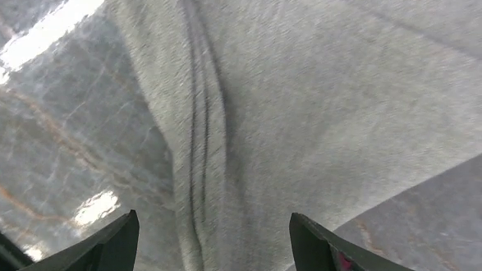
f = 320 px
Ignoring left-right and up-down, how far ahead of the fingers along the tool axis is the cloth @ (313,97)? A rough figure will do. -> approx. 6 cm
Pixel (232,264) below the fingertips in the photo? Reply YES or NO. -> YES
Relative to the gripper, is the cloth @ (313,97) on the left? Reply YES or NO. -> NO
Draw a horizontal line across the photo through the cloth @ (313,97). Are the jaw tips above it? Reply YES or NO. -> NO
